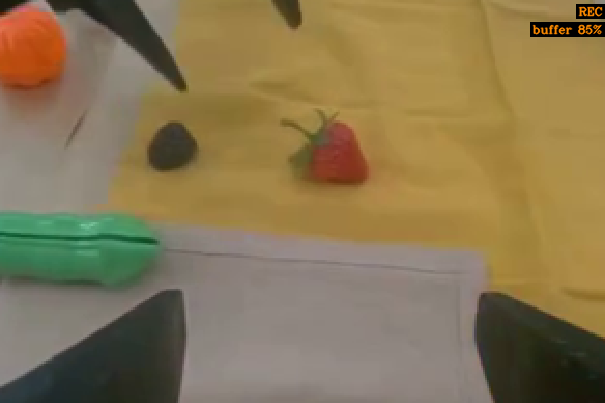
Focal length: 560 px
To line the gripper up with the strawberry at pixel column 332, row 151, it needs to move 22mm to the right.
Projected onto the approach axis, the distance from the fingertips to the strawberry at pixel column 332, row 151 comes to 188mm.
